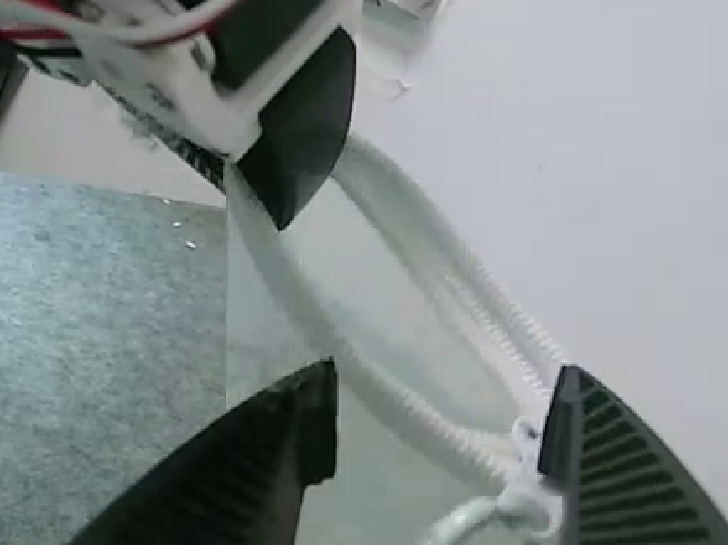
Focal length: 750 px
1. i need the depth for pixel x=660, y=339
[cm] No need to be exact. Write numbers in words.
Forty-five centimetres
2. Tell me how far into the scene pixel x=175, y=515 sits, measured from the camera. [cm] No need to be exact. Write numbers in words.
Nine centimetres
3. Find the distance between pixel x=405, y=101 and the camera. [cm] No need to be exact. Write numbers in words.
Sixty-one centimetres
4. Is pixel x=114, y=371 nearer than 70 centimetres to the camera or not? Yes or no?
Yes
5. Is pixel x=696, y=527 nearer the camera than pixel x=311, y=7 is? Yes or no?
Yes
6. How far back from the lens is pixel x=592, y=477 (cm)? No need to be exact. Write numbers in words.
Ten centimetres
